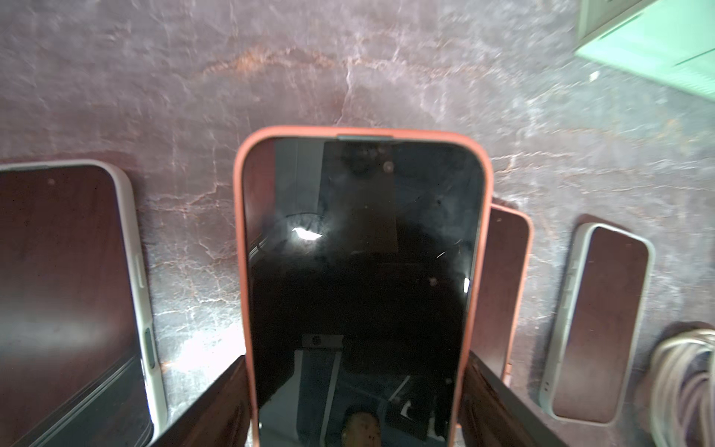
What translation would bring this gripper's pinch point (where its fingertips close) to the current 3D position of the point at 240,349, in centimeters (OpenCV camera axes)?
(-7.0, 2.3, 6.0)

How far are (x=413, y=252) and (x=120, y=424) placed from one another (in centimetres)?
18.2

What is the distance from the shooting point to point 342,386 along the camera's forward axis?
91 mm

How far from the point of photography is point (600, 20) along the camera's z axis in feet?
0.62

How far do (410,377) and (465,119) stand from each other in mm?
170

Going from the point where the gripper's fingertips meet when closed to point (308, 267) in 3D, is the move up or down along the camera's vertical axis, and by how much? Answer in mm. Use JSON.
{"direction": "up", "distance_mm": 37}

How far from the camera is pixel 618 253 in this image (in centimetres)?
21.0

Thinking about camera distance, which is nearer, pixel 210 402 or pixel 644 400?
pixel 210 402

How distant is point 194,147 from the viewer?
0.15 meters

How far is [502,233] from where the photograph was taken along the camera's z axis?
0.609 feet

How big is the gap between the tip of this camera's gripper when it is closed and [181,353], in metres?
0.12

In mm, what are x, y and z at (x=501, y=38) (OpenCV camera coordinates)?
(113, -132, 193)

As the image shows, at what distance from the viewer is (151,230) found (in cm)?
14.4

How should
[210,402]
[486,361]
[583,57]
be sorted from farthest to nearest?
[583,57] → [486,361] → [210,402]

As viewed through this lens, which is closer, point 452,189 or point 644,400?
point 452,189

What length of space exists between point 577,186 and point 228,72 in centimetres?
27.6

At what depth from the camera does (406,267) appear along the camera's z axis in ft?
0.27

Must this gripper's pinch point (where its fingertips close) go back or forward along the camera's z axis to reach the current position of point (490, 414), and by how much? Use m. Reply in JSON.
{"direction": "back", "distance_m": 0.025}

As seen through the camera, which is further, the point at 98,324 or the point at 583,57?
the point at 583,57

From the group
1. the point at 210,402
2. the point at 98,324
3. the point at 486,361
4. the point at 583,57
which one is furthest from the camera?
the point at 583,57

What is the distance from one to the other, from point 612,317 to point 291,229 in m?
0.28

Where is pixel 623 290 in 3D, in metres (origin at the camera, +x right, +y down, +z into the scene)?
(0.227, 0.055, 0.211)

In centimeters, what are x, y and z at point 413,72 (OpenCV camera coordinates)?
(4.1, -9.8, 17.7)

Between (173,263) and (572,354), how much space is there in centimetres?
30.1

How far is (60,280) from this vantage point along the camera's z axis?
0.13m

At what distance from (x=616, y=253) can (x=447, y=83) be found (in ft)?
0.64

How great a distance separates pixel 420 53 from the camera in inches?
7.03
